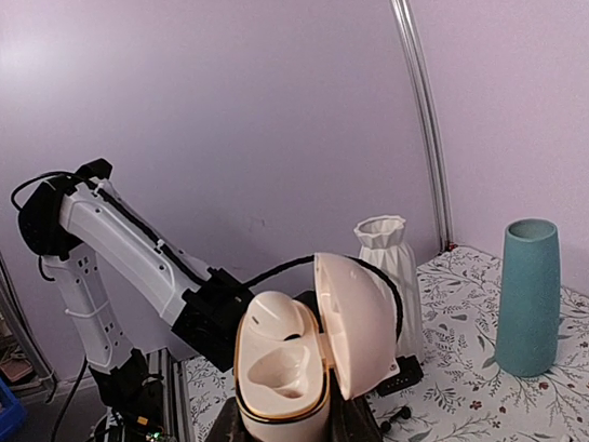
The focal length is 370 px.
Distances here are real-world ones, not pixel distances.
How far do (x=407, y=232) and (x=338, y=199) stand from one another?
0.21 meters

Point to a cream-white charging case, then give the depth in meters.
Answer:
(289, 372), 0.083 meters

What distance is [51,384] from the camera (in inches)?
25.62

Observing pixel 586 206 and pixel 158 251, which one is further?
pixel 586 206

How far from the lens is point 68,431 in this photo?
519 mm

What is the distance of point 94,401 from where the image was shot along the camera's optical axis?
598 millimetres

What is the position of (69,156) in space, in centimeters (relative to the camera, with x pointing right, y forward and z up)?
(-42.3, 60.0, 12.3)

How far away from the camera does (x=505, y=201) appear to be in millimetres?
681

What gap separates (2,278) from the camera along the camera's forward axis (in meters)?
0.59

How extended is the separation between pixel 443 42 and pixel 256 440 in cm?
81.7

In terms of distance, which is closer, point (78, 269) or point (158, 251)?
point (158, 251)

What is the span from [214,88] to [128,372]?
0.52 meters

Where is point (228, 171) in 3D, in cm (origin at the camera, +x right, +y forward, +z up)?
(-12.9, 71.0, 9.7)

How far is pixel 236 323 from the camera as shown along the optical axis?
1.121 feet

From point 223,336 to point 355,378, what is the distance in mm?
276

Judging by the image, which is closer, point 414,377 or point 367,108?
point 414,377

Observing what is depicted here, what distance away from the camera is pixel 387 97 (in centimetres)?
78.7

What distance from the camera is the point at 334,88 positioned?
74.2 cm
